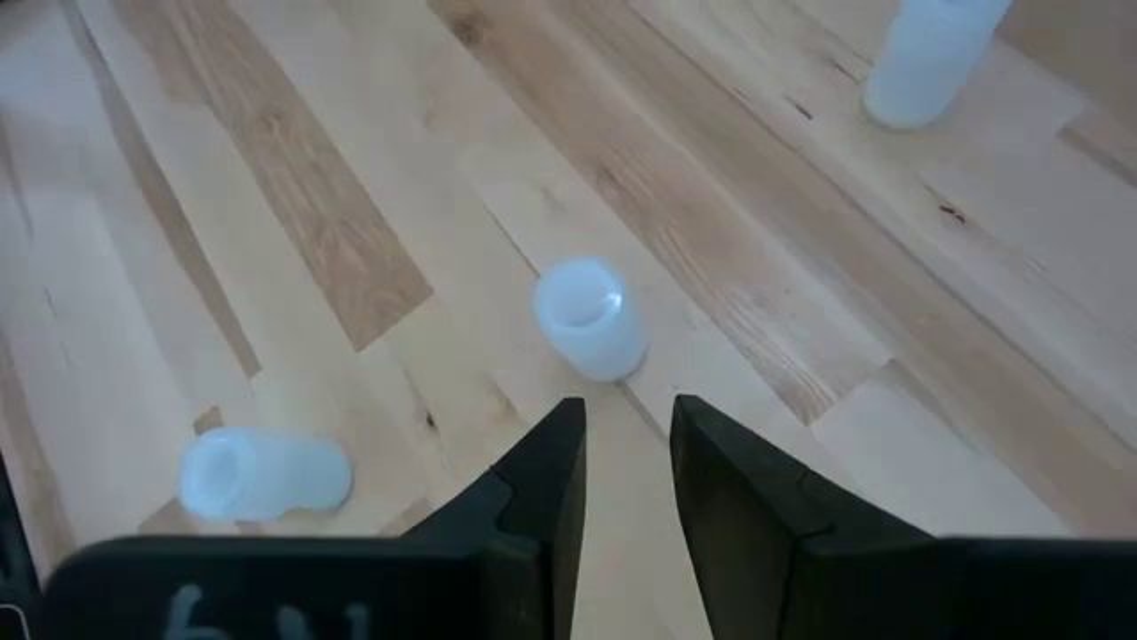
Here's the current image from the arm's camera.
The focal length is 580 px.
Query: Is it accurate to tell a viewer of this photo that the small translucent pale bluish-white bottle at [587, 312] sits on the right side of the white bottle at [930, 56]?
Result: no
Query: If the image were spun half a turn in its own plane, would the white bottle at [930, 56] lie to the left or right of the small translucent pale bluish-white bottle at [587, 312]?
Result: left
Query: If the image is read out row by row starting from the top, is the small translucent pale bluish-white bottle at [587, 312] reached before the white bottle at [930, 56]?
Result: no
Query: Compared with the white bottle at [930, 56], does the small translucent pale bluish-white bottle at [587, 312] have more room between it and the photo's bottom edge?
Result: no
